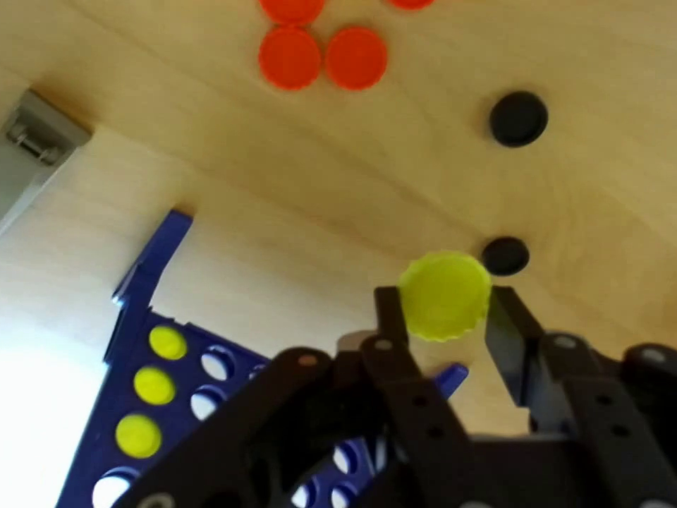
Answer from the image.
I'd like the distance from the camera to the surface at (582, 148).
Options: 303 mm | 512 mm | 865 mm
Answer:
303 mm
How far into the scene is the surface at (41, 454), counting from the camera?
Options: 257 mm | 122 mm | 542 mm
Answer:
542 mm
Which has the lower depth value, the surface at (326, 456) or the surface at (513, 250)?
Options: the surface at (513, 250) | the surface at (326, 456)
Answer:
the surface at (326, 456)
From where this photo was taken, how far away is the surface at (314, 448)?
Options: 14 mm | 119 mm | 29 mm | 59 mm
Answer:
119 mm
